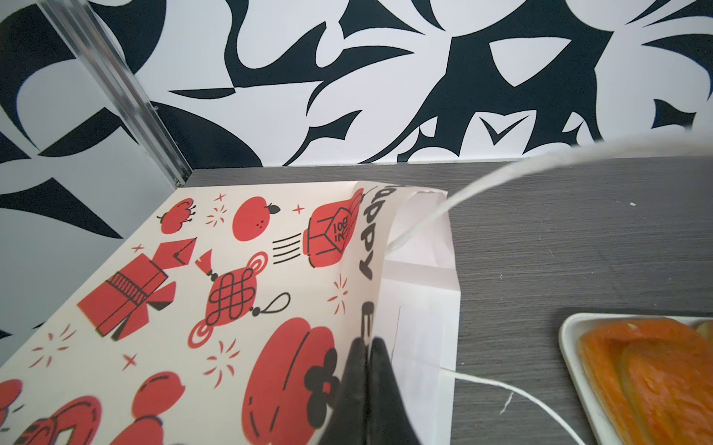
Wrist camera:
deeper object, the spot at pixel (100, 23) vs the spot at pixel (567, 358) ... the spot at pixel (100, 23)
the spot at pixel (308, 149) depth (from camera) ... 464 millimetres
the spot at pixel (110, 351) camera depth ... 161 millimetres
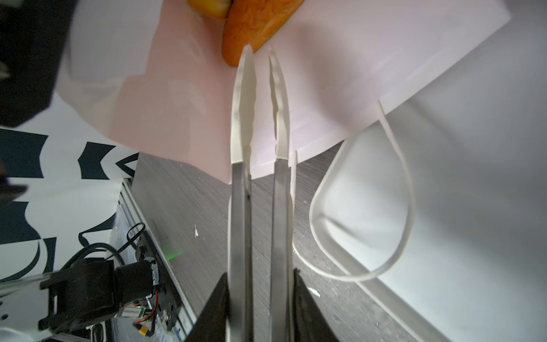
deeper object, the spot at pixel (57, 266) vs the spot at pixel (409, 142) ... the spot at pixel (57, 266)
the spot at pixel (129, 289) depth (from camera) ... 334 millimetres
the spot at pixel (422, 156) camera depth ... 135 millimetres
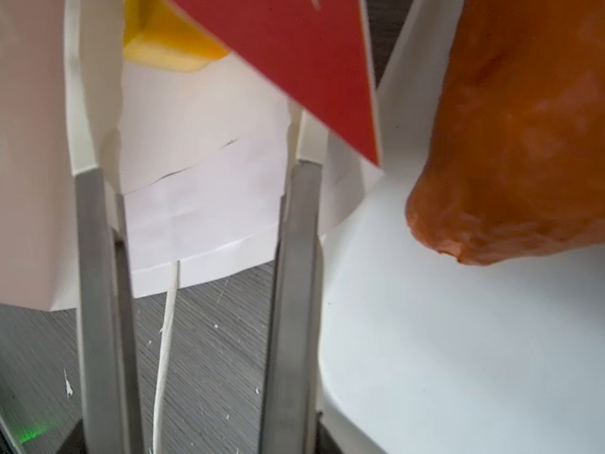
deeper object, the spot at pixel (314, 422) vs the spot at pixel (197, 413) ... the spot at pixel (197, 413)
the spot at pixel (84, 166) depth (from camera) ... 83 millimetres
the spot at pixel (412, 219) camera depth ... 148 millimetres
